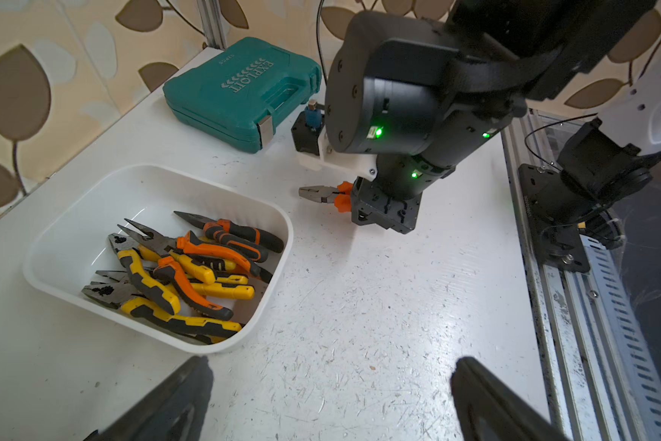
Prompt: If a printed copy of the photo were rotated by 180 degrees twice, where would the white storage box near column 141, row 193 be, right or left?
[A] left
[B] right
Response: [A]

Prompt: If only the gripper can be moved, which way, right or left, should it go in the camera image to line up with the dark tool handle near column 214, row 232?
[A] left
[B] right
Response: [A]

